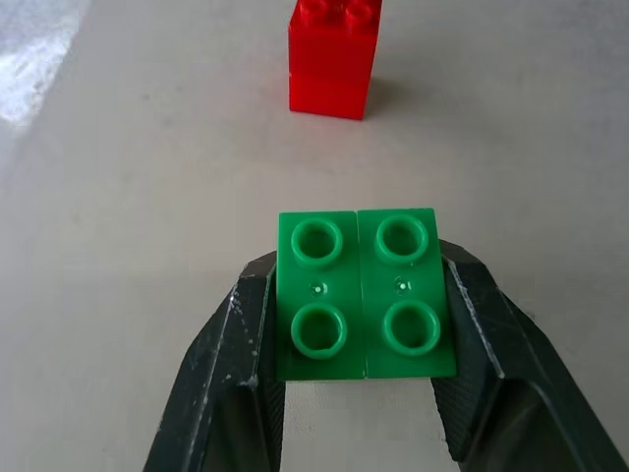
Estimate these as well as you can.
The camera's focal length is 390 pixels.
Distance of the spot at (35, 150) relative to the spot at (437, 261)? Answer in a sentence. Answer: The real-world distance between the spot at (437, 261) and the spot at (35, 150) is approximately 15.5 cm.
From this vantage point, how far off is the red cube? Answer in a sentence. Answer: The camera is separated from the red cube by 13.9 cm.
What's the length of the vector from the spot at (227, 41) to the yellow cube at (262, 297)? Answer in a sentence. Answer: This image doesn't seem to have a yellow cube in it.
